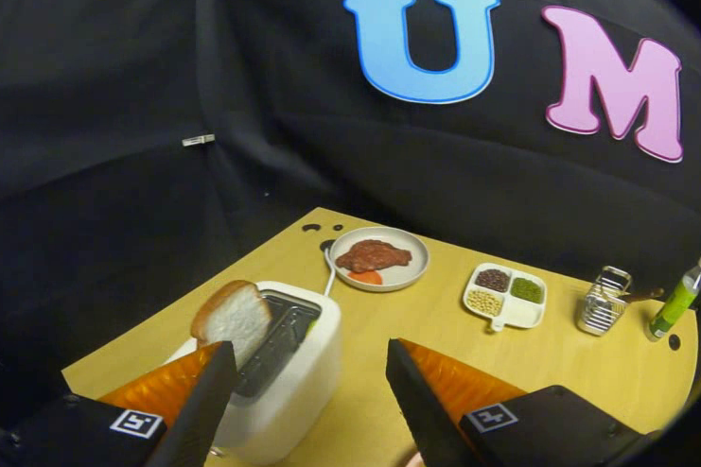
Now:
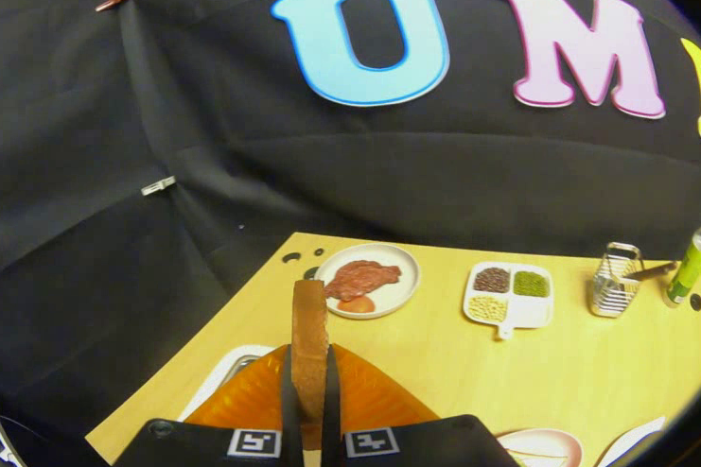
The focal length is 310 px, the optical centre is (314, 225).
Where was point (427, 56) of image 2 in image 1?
[474, 67]
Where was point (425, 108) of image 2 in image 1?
[462, 113]
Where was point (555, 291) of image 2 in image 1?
[548, 301]
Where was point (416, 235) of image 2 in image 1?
[430, 229]
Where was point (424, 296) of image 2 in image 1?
[429, 281]
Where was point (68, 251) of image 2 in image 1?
[97, 186]
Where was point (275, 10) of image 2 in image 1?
[347, 3]
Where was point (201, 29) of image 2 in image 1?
[273, 6]
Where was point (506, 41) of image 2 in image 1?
[548, 67]
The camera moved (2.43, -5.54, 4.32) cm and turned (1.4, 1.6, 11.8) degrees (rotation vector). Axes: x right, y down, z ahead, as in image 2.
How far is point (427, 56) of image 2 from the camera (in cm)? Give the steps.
In image 1: (474, 67)
Lens distortion: too large to triangulate
Depth ≈ 46.0 cm
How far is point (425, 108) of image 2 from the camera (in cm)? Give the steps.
In image 1: (462, 113)
Lens distortion: too large to triangulate
Depth ≈ 52.7 cm
